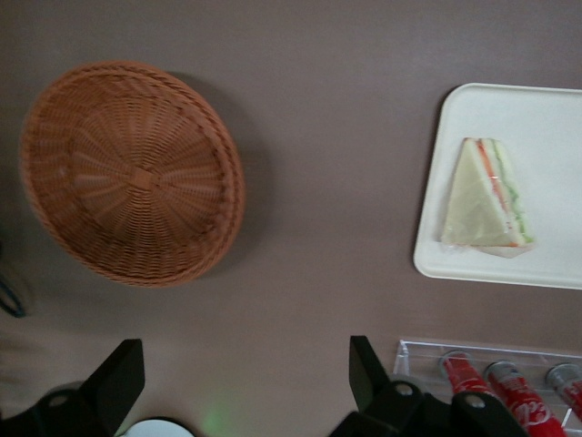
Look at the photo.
Need the closer of the spot at pixel (383, 390) and the spot at pixel (167, 47) to the camera.

the spot at pixel (383, 390)

Tell me the distance between the camera and the spot at pixel (100, 355).

~616 mm

Which one's nearer, the spot at pixel (139, 356) or the spot at pixel (442, 364)?

the spot at pixel (139, 356)

the depth at the spot at pixel (454, 154)?

~463 mm

How far do you reckon the spot at pixel (100, 355) is from the spot at pixel (167, 47)?

~518 mm

Roughly how far is the spot at pixel (383, 390) from the spot at pixel (139, 356) in the actual scene?

~96 mm

